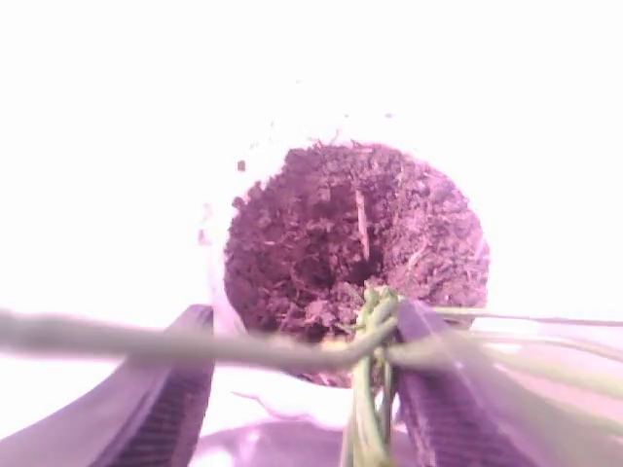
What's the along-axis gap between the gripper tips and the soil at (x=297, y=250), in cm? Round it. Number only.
6
